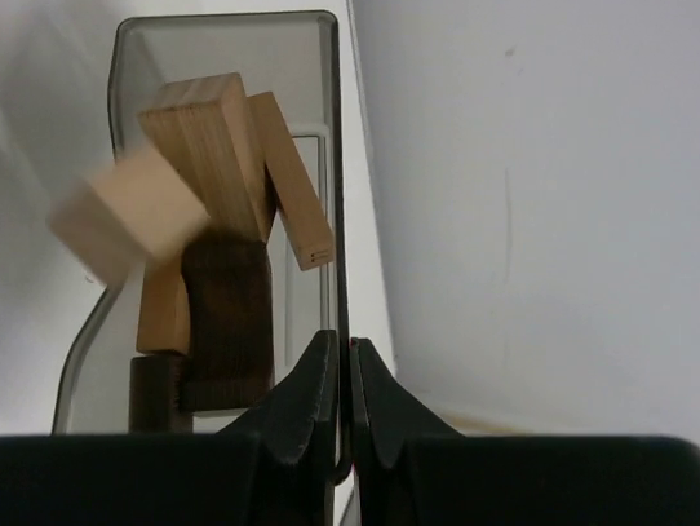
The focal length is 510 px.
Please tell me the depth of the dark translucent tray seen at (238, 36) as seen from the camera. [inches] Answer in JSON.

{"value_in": 7.0}

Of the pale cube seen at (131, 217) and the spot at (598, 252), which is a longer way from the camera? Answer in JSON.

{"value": "spot at (598, 252)"}

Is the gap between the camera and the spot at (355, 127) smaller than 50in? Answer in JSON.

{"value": true}

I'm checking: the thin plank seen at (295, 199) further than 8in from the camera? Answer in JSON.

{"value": false}

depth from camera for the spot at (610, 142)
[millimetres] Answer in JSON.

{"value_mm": 512}

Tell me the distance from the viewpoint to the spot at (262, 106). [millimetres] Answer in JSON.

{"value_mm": 153}

